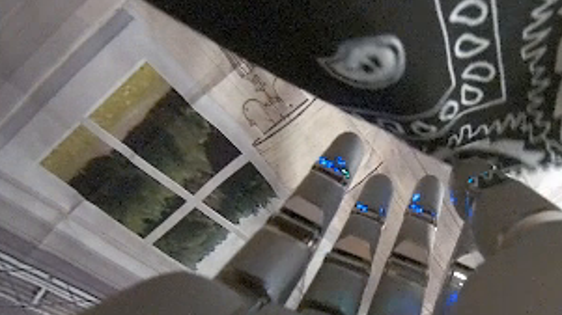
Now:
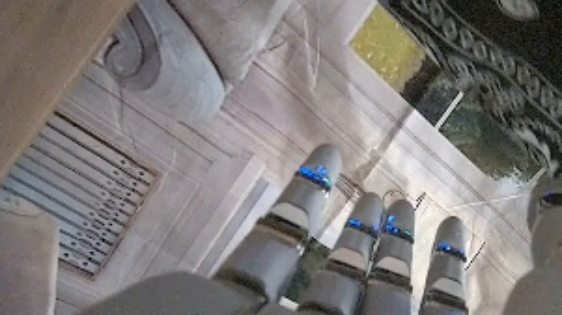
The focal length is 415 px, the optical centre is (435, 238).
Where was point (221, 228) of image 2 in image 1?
[64, 55]
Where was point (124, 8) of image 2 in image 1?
out of view
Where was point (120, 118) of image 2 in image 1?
out of view
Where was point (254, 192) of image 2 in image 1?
[113, 24]
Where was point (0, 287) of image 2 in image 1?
out of view
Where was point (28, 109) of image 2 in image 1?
out of view
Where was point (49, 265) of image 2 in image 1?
out of view
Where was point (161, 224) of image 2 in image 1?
out of view
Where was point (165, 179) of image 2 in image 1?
out of view
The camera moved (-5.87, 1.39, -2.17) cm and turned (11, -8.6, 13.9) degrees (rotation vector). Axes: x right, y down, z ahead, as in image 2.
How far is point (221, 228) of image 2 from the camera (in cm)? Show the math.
Same point in image 1: (64, 55)
Lens distortion: small, but non-square pixels can throw off triangulation
Depth: about 47.6 cm
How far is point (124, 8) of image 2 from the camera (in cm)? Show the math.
Same point in image 1: out of view, so can't triangulate
Depth: about 36.5 cm
